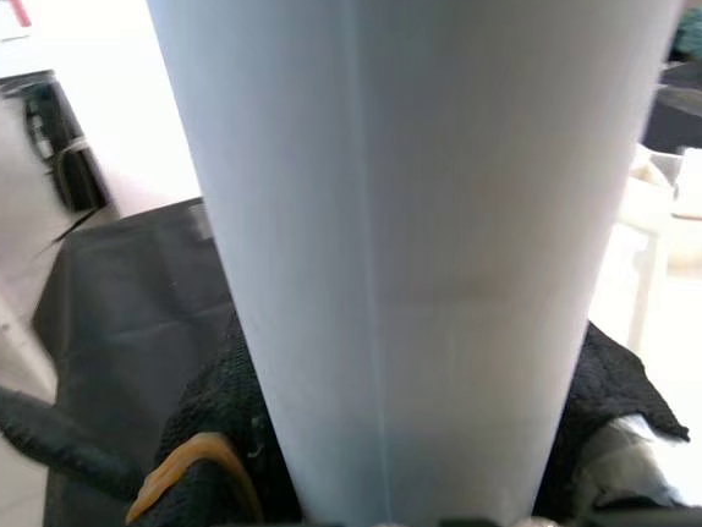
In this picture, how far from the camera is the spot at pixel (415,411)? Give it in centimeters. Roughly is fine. Estimated at 6 centimeters.
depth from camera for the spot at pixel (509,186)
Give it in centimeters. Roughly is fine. That's 5 centimeters.
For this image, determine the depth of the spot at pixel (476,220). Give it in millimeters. That's 47 millimeters.
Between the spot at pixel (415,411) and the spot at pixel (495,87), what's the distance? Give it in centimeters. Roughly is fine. Close to 4 centimeters.
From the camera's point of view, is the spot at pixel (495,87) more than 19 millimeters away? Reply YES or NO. YES
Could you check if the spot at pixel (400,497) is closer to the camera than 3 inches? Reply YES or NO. YES
